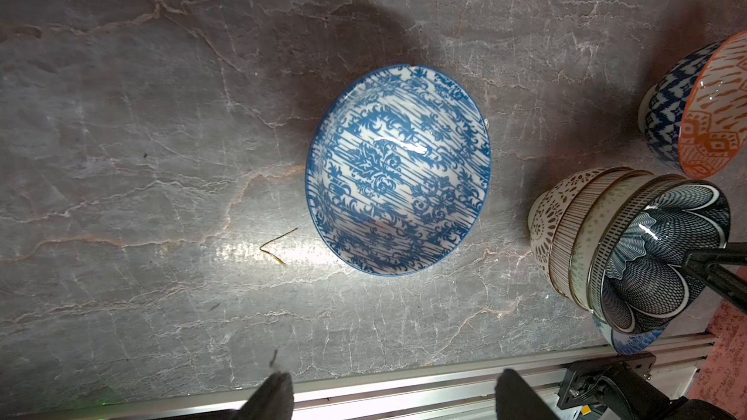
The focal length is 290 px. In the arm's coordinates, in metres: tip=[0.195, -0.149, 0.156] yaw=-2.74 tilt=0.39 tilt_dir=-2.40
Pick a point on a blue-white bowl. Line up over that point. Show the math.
Blue-white bowl: pixel (398, 170)
Going straight down, the gripper lands at: (338, 260)
Error right in the image ≈ 0.057 m
Error up in the image ≈ 0.038 m
Image right, in the arm's axes = (cos(yaw), sin(yaw)) = (cos(-2.74), sin(-2.74)) = (-0.920, -0.391)
Image up, in the arm's axes = (-sin(yaw), cos(yaw)) = (0.391, -0.920)
Move = error right × image right + error up × image up = 0.057 × (-0.920, -0.391) + 0.038 × (0.391, -0.920) = (-0.038, -0.057) m
Target = tip + move = (0.195, -0.149) + (-0.038, -0.057) = (0.157, -0.206) m
Distance to move = √((-0.038)² + (-0.057)²) = 0.069 m
Lined up before moving (within 0.02 m)? 0.069 ≥ 0.02, so no
